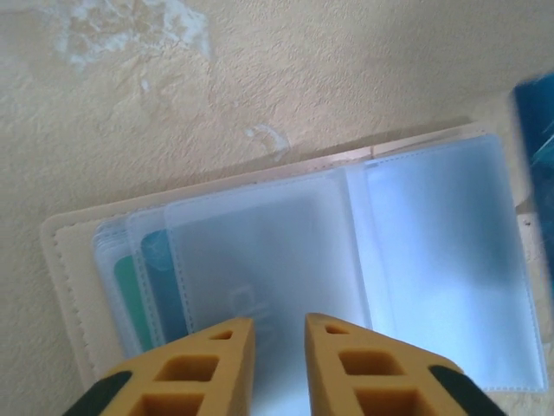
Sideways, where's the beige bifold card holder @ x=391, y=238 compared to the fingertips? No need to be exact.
0.04 metres right
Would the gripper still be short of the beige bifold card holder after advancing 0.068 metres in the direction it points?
No
